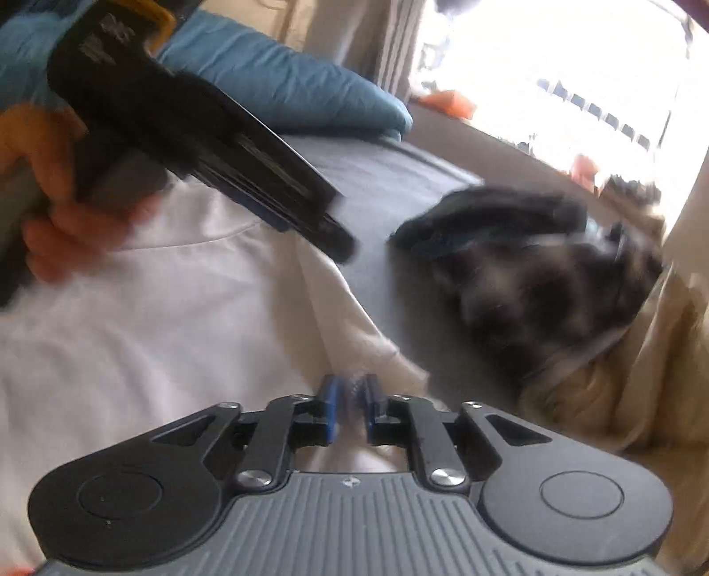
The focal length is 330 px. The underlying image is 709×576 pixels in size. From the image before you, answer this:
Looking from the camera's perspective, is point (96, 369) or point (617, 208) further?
point (617, 208)

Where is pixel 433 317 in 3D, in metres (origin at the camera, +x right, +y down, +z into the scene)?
(0.063, 0.010, 0.252)

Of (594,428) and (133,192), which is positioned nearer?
(133,192)

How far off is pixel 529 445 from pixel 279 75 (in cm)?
73.0

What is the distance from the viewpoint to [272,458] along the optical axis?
64 mm

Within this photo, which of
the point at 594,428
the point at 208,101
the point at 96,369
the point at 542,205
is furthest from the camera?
the point at 542,205

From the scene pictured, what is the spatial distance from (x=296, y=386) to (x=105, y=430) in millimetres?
101

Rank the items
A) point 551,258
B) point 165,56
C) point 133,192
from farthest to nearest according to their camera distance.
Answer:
point 165,56 → point 551,258 → point 133,192

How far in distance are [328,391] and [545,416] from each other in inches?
6.07

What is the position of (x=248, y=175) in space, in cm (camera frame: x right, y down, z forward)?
(-3.7, -4.6, 10.8)

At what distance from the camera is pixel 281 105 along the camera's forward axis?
56.6cm

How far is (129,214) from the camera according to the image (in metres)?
0.118

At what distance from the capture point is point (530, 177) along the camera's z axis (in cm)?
124.5

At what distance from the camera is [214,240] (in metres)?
0.250

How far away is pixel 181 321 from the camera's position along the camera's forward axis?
178 mm

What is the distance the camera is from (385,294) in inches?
10.22

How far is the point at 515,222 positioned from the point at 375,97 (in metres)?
0.641

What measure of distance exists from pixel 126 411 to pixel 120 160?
0.114m

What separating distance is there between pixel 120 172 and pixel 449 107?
1.647m

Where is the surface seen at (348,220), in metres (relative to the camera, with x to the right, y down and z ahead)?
(-0.004, -0.092, 0.359)

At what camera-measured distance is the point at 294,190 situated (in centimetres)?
11.7

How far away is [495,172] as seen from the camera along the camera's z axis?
4.331ft

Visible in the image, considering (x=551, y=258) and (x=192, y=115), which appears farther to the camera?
(x=551, y=258)
